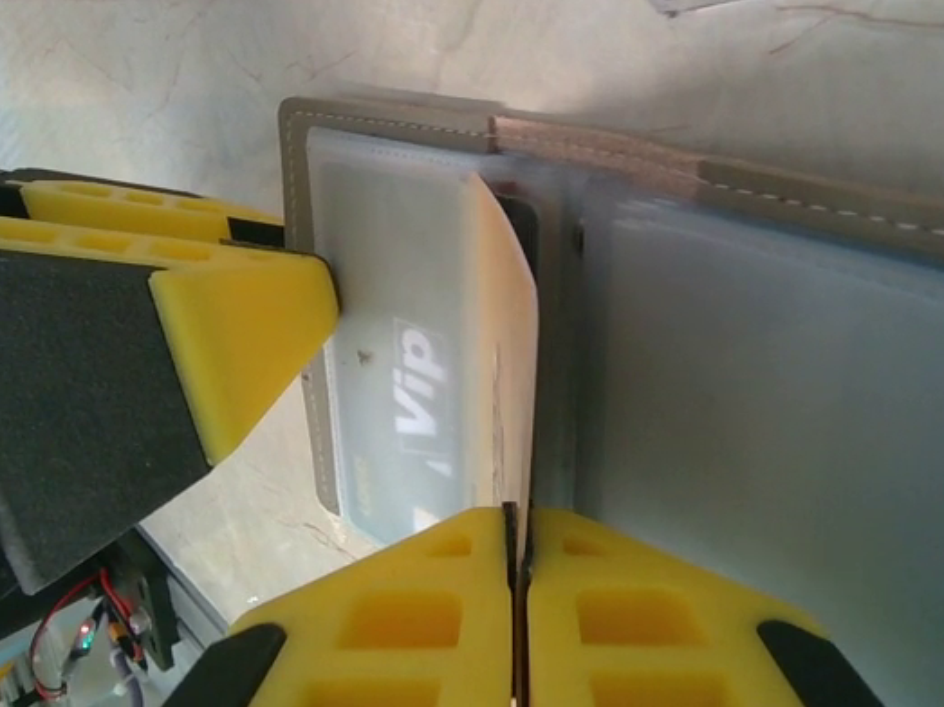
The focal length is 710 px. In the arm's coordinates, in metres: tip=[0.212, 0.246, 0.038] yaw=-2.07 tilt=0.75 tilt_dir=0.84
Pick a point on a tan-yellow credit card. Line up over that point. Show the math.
Tan-yellow credit card: pixel (504, 332)
Going straight down, the gripper lands at: (628, 467)
Gap right in the picture ~ -0.020 m
Gap up in the picture ~ 0.020 m
Picture right, in the arm's axes = (cos(yaw), sin(yaw)) = (cos(-2.07), sin(-2.07)) = (-0.479, -0.878)
Picture up, in the arm's axes = (-sin(yaw), cos(yaw)) = (0.878, -0.479)
Move = gap right * picture right + gap up * picture up = -0.020 * (-0.479, -0.878) + 0.020 * (0.878, -0.479) = (0.027, 0.008) m
Target = tip + move = (0.212, 0.246) + (0.027, 0.008) = (0.239, 0.254) m
Length of the move = sqrt(0.027**2 + 0.008**2) = 0.028 m
Lined up already (within 0.02 m)? 0.028 >= 0.02, so no
